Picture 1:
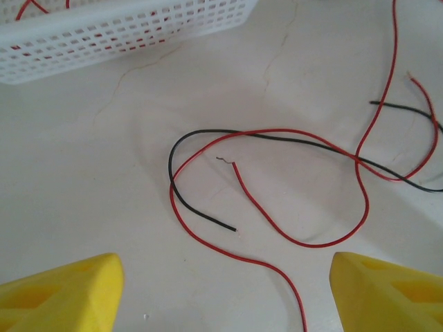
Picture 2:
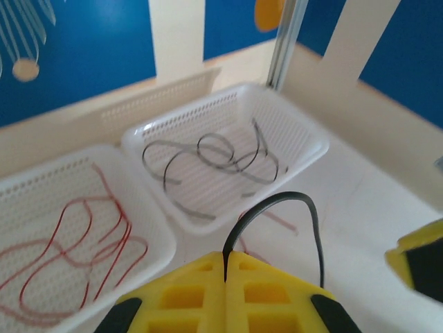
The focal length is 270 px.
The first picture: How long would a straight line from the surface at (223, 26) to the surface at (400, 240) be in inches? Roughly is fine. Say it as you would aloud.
eleven inches

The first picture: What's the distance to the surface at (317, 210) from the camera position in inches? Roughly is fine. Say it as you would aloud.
eleven inches

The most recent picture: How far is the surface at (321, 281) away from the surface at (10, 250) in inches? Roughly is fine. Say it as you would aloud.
twenty-one inches

